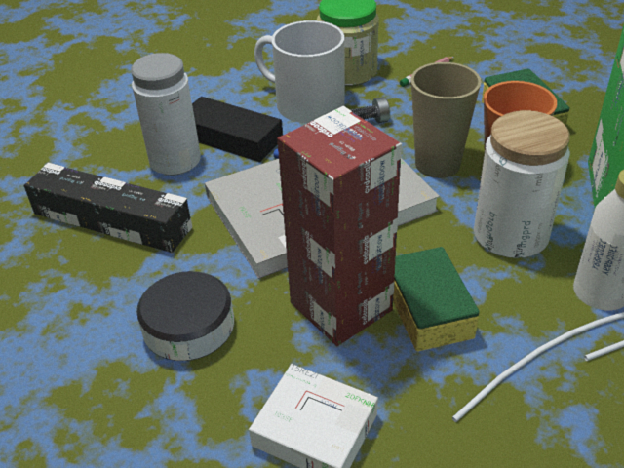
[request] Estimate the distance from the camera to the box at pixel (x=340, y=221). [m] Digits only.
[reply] 0.583
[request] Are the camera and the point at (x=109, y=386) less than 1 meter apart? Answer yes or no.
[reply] yes
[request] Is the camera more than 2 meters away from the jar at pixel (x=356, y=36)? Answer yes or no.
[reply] no
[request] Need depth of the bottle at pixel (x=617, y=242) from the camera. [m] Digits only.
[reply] 0.647
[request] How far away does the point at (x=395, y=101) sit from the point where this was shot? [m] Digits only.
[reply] 0.971
